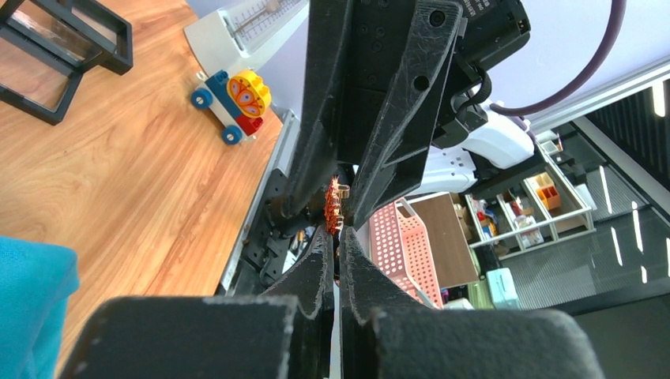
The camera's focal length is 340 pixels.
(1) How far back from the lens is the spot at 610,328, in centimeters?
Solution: 348.2 cm.
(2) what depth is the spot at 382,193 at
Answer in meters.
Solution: 0.179 m.
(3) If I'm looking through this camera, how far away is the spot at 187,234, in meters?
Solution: 0.379 m.
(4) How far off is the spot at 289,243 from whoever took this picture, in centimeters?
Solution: 54.5 cm.
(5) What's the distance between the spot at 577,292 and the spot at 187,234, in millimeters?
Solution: 4564 mm.
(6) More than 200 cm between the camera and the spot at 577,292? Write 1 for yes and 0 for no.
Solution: 1
